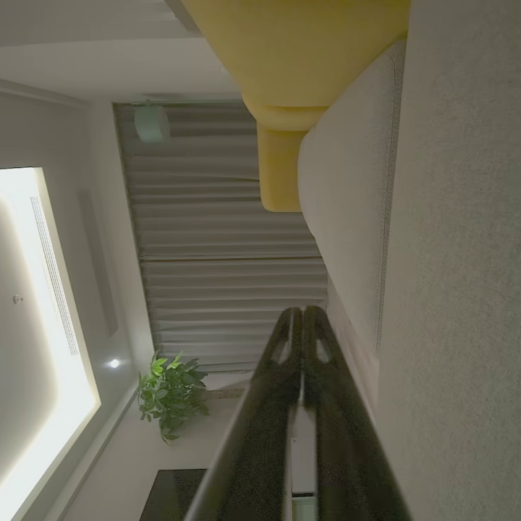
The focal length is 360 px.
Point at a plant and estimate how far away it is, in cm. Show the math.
Location: (171, 391)
Endpoints: (170, 360), (174, 439)
Apparent size = sqrt((174 - 170)^2 + (439 - 360)^2) = 79 px
Actual size: about 75.4 cm
Distance from the camera = focal length * actual size / apparent size = 360 * 75.4 / 79 = 343.6 cm
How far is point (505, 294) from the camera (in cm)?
18.8
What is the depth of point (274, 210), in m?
2.967
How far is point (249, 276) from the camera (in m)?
4.032
